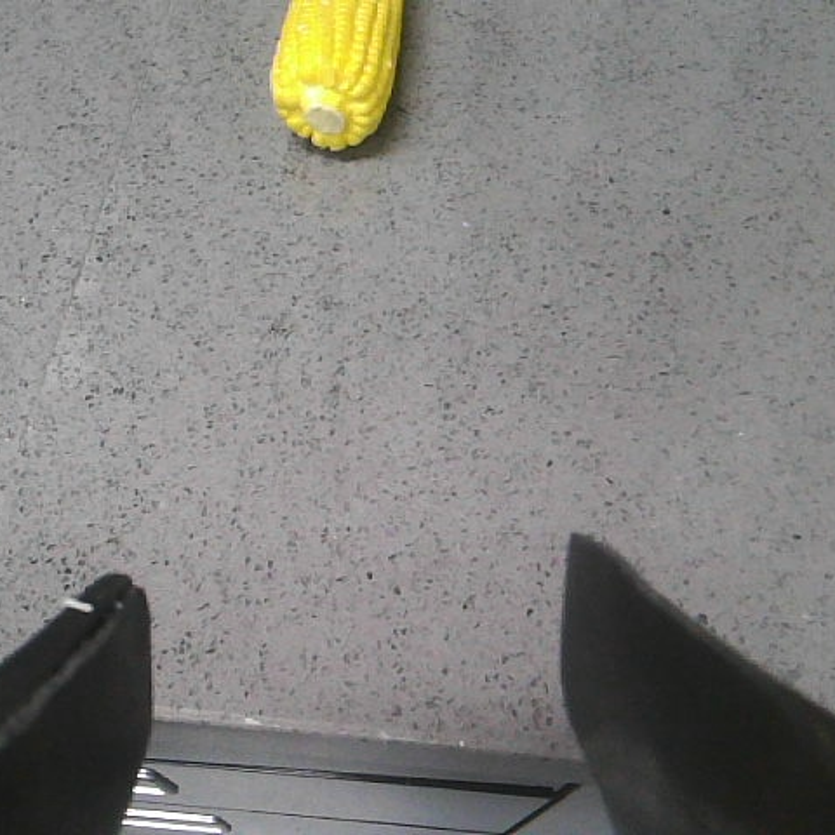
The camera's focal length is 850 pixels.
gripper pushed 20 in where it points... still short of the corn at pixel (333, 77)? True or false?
false
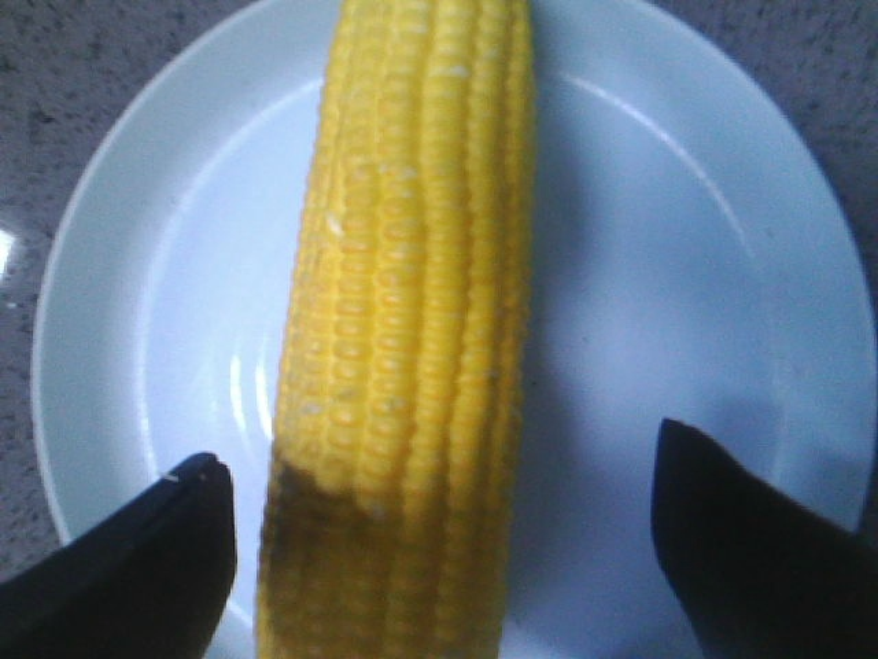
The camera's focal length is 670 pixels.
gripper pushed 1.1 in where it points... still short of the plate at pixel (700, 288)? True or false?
true
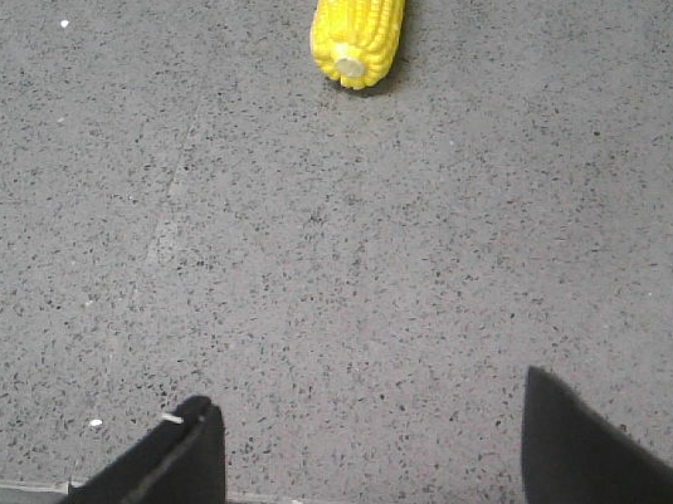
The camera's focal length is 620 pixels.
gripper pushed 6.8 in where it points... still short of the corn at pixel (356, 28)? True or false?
true
